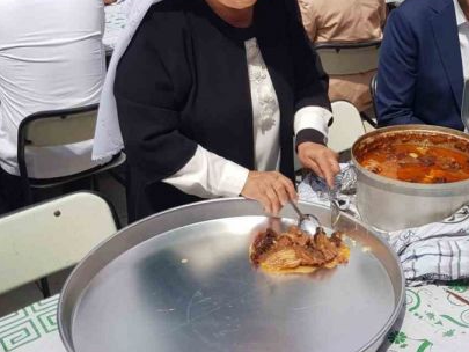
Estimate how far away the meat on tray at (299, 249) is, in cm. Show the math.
Edges: (248, 249), (349, 249)
Actual size ≈ 22.8 cm
Apparent size = 349 - 248 = 101 px
Focal length ≈ 650 px
Distance from the camera = focal length · actual size / apparent size = 650 · 22.8 / 101 = 146.7 cm
